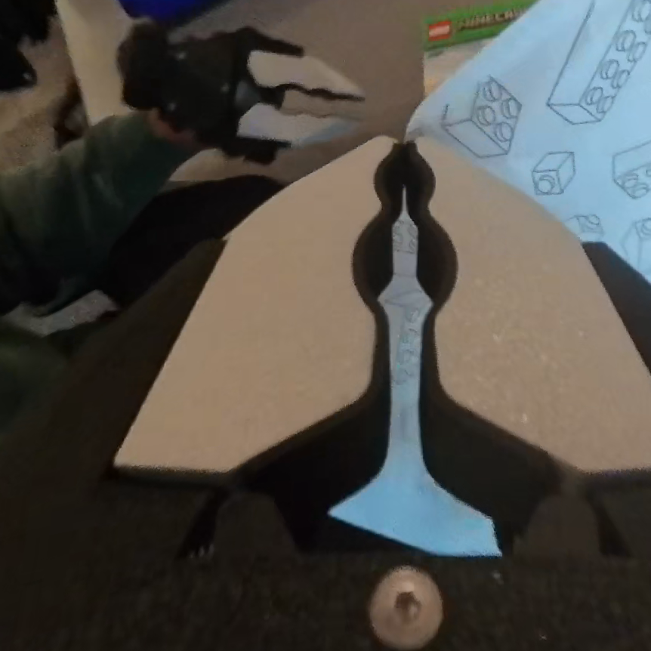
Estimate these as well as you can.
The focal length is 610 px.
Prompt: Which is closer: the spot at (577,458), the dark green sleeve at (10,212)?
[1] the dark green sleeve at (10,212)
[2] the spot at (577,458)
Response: [2]

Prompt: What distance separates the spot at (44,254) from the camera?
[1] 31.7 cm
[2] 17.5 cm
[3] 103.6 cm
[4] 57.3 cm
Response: [4]

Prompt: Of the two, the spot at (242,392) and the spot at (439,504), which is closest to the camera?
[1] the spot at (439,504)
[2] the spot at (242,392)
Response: [2]

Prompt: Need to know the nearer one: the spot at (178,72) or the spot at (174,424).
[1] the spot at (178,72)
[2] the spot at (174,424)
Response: [2]

